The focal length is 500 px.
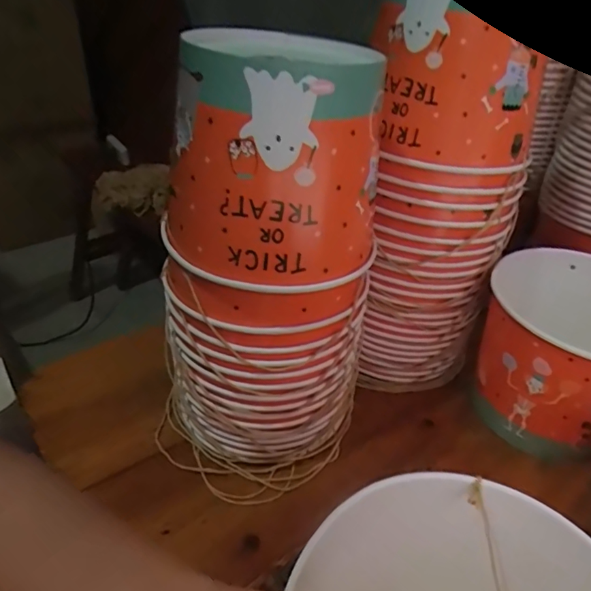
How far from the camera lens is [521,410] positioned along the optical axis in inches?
17.04

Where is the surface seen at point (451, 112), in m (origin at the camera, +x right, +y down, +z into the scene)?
(0.118, -0.139, 0.377)

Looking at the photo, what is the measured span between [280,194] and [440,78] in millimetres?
170

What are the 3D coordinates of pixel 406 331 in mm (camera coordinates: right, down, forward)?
(106, 35, 477)

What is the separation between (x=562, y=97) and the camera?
544 mm

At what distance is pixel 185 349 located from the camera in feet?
1.27

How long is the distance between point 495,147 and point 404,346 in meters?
0.20

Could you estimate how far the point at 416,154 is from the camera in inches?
15.61

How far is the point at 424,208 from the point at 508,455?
0.23 metres

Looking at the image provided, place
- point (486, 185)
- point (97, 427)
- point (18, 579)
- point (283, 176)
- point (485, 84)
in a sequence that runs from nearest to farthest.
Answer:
point (18, 579) < point (283, 176) < point (485, 84) < point (486, 185) < point (97, 427)

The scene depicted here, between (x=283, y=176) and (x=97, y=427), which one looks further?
(x=97, y=427)

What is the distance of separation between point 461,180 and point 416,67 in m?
0.10

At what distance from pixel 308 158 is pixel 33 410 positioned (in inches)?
14.30

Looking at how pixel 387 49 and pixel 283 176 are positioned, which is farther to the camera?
pixel 387 49

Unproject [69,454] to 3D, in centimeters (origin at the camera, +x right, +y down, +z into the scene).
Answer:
(-19.5, 13.7, 43.0)

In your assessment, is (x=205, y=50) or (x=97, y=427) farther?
(x=97, y=427)

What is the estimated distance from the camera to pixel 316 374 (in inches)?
15.25

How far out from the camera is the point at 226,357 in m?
0.37

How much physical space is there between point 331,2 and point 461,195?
4.069ft

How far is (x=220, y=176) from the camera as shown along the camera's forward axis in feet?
0.98

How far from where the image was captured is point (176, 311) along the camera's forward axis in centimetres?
37.7

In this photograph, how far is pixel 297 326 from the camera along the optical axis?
360mm

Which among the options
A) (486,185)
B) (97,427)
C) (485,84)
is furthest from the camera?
(97,427)
